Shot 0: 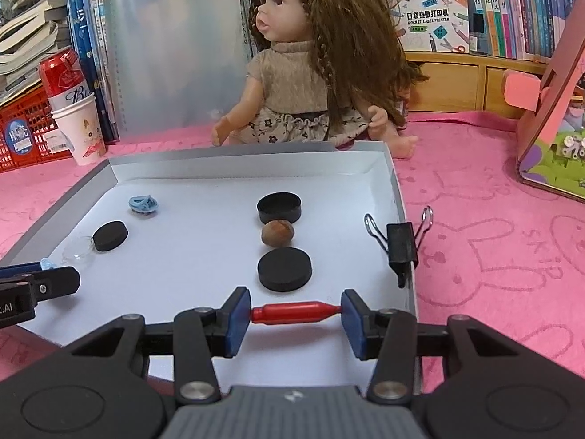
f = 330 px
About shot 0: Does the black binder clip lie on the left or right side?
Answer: right
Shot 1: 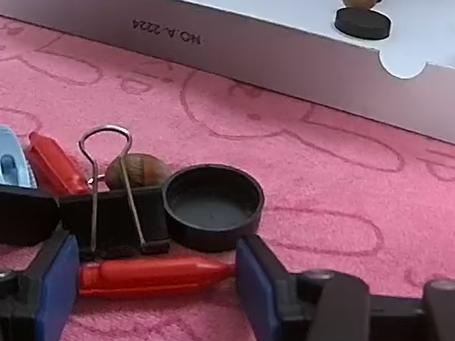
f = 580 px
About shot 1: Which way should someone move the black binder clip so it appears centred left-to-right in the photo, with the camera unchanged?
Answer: right
